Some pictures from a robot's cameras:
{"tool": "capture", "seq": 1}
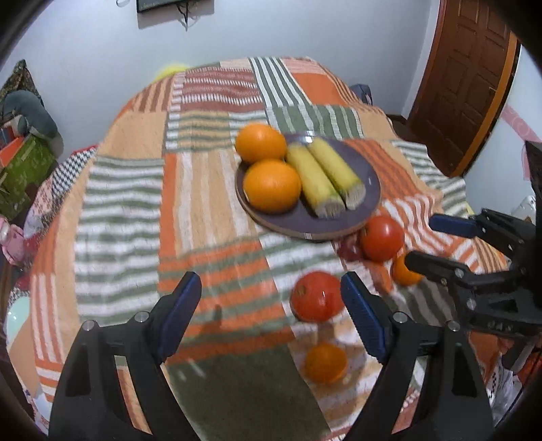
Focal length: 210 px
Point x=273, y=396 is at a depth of 4.7 inches.
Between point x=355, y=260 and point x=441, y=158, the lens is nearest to point x=355, y=260.
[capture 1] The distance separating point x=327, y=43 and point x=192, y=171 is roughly 54.2 inches.
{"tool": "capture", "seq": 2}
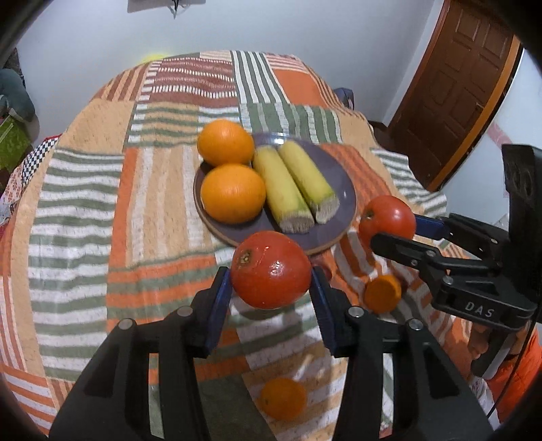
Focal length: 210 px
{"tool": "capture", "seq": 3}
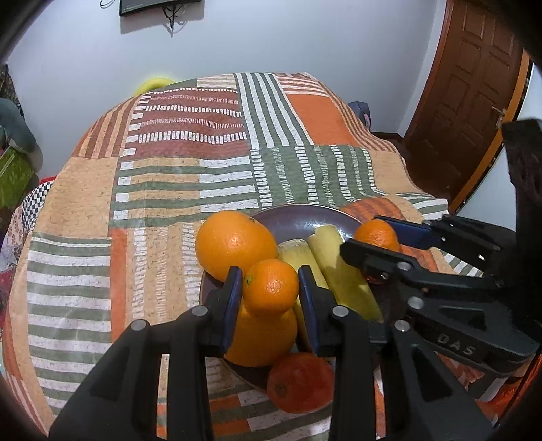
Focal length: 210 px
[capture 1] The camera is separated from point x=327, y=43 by 38.6 inches.
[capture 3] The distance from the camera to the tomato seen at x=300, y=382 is 3.7 inches.
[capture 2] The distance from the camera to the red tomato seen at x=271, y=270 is 3.9 inches.
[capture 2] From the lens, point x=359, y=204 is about 9.9 inches away.
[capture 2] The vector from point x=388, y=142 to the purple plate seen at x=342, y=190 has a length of 79.4 inches.
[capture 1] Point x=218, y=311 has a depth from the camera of 6.8 inches.
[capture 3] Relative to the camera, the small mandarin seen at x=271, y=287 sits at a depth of 4.0 inches.
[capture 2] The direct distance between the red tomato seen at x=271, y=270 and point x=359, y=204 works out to 7.6 inches.
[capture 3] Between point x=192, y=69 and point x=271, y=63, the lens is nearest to point x=192, y=69.
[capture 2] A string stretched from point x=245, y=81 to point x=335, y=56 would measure 47.6 inches.
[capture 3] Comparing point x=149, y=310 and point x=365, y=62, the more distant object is point x=365, y=62.
